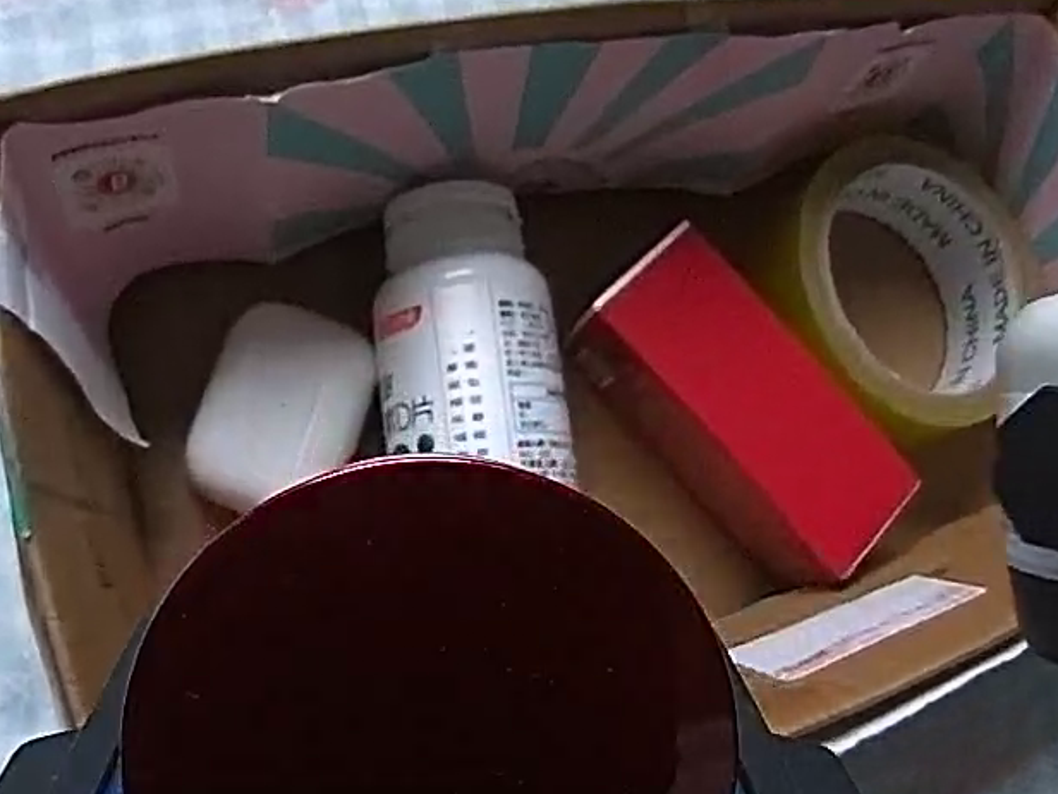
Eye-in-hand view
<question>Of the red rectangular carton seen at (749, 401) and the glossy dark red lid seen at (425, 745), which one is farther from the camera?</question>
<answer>the red rectangular carton</answer>
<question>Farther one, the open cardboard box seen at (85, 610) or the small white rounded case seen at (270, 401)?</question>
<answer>the small white rounded case</answer>
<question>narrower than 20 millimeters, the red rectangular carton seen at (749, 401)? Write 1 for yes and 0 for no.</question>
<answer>0</answer>
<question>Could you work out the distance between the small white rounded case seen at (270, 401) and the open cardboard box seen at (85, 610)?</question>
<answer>88 millimeters</answer>
